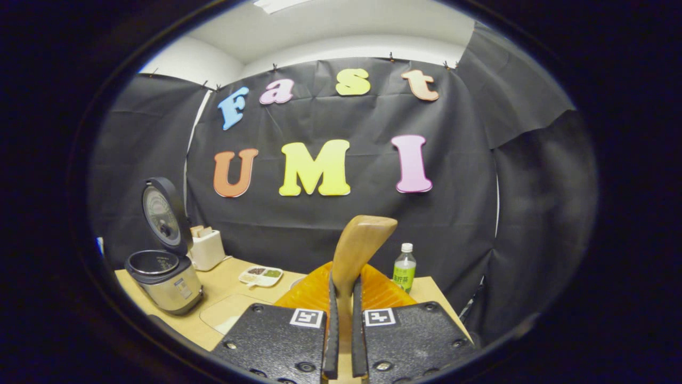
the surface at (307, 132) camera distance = 83.7 cm
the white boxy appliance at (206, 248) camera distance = 51.8 cm
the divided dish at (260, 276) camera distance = 54.6 cm
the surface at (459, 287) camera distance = 60.6 cm
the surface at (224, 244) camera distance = 77.7 cm
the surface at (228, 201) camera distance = 80.2 cm
